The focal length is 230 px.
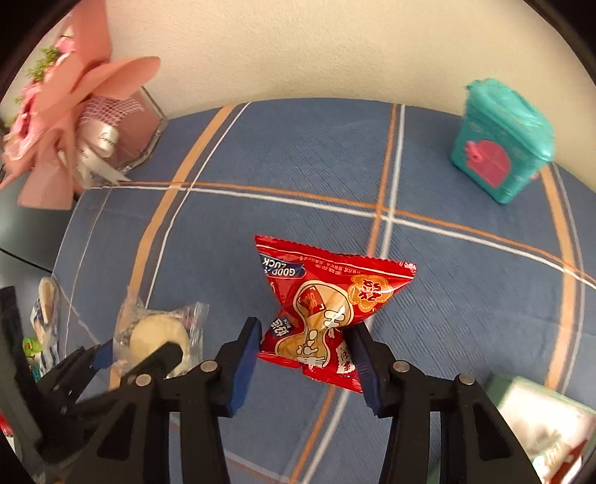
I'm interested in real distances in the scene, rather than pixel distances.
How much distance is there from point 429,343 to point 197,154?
306mm

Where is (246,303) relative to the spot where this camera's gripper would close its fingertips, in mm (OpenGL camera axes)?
(-43, 4, -40)

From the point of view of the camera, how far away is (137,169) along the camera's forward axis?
272 mm

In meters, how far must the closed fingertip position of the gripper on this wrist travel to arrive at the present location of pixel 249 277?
0.067

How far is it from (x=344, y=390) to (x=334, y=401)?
0.011 metres

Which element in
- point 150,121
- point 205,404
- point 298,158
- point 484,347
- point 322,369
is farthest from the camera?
point 150,121

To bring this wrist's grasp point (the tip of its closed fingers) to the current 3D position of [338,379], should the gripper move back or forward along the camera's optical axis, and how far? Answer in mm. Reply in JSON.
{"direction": "back", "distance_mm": 27}

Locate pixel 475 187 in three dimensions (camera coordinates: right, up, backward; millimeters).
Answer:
(158, 67, -156)

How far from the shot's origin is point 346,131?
0.651 feet

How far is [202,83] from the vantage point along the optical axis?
255 mm

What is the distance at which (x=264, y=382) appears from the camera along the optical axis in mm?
150

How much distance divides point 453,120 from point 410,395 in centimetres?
27.8

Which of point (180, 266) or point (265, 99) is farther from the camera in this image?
point (265, 99)

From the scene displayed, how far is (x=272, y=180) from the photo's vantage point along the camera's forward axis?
19.7 cm

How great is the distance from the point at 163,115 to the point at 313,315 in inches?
16.92

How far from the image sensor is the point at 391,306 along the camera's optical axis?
14.5 cm

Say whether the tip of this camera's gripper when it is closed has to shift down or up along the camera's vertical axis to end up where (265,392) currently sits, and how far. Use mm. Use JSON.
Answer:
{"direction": "down", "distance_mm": 60}

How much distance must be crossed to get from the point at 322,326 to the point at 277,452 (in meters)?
0.131

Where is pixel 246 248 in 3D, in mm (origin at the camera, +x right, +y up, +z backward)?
(-45, 11, -183)

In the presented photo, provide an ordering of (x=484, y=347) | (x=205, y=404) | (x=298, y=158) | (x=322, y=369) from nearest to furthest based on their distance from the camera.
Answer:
(x=205, y=404) → (x=322, y=369) → (x=484, y=347) → (x=298, y=158)

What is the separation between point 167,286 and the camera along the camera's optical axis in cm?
19.1

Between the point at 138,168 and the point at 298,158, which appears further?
the point at 138,168

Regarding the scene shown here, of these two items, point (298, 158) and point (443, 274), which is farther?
point (298, 158)

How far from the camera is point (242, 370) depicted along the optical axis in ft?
0.261

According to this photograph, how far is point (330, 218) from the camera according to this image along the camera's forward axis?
0.173 metres

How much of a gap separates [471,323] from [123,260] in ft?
1.168

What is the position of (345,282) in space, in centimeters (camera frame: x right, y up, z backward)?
(1.8, -0.9, -9.2)
